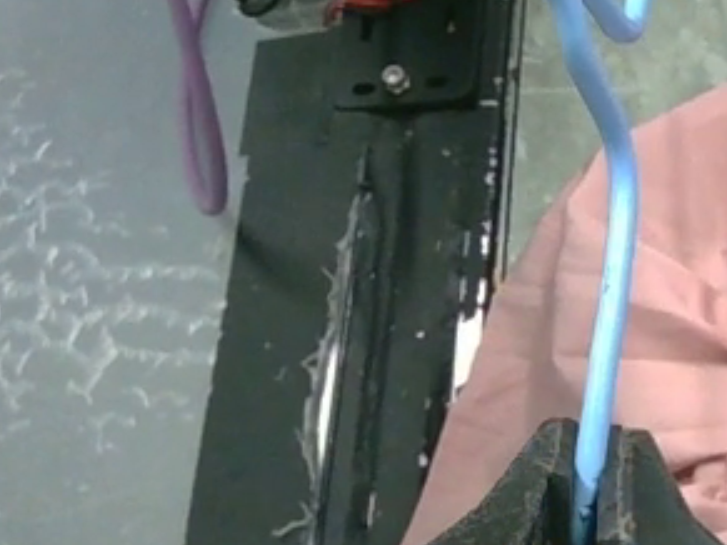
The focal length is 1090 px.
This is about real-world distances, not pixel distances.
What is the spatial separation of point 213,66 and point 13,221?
11.8 cm

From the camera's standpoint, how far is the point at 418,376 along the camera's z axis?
0.452m

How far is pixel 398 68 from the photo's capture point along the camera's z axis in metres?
0.502

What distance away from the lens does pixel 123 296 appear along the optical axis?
20.65 inches

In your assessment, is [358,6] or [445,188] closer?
[445,188]

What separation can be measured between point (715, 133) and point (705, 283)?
88mm

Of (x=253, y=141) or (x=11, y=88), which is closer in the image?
(x=253, y=141)

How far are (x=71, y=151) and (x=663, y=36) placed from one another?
0.953 feet

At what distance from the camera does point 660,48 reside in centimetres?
47.6

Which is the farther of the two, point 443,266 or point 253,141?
point 253,141

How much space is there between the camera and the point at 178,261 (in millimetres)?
521

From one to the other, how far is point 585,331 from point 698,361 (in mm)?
41

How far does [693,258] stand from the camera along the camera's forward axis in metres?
0.383

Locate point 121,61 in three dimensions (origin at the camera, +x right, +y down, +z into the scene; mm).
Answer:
(-115, -104, 590)

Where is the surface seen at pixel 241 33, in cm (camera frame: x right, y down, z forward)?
(-5.6, -11.7, 56.8)

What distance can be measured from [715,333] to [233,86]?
0.984 ft

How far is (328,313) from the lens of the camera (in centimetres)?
47.6

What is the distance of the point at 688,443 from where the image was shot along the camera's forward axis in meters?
0.324

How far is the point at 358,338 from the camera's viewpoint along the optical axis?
18.44 inches

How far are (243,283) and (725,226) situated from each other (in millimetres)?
217

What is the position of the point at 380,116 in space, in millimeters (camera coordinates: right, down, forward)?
(10, -71, 513)

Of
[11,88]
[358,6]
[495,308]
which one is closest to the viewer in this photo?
[495,308]

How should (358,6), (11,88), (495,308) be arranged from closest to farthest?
(495,308)
(358,6)
(11,88)
